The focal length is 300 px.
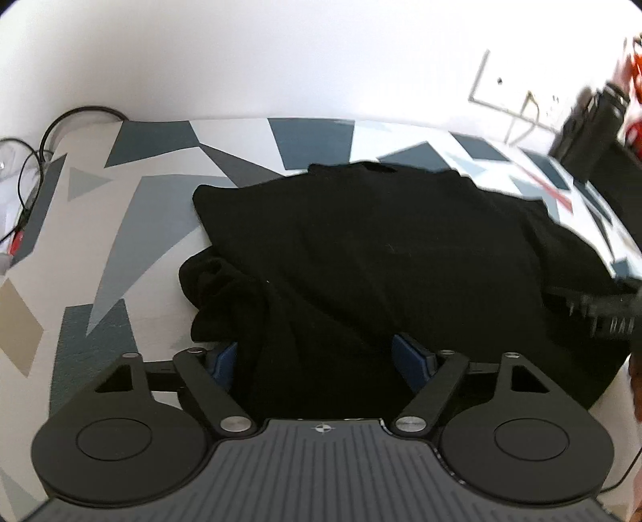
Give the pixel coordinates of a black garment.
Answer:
(373,248)

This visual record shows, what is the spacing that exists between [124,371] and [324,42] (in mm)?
340

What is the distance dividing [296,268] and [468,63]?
0.377m

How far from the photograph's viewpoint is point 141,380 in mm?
70

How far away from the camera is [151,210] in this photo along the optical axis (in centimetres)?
20.9

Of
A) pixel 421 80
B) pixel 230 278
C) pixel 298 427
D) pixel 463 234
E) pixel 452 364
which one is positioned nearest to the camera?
pixel 298 427

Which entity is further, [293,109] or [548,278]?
[293,109]

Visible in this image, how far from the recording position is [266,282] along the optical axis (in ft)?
0.516

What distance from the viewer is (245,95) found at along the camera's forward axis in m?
0.294

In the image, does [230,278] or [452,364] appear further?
[230,278]

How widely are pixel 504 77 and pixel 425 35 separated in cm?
16.4

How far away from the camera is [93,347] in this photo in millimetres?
139

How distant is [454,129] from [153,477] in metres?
0.489

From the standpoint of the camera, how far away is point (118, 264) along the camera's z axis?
0.177m

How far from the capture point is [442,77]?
1.051 ft

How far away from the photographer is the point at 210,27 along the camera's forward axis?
0.704 ft

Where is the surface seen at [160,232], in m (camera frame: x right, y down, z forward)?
(-0.121, -0.025, 0.197)

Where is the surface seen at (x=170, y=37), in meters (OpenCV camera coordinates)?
(-0.158, -0.237, 0.208)
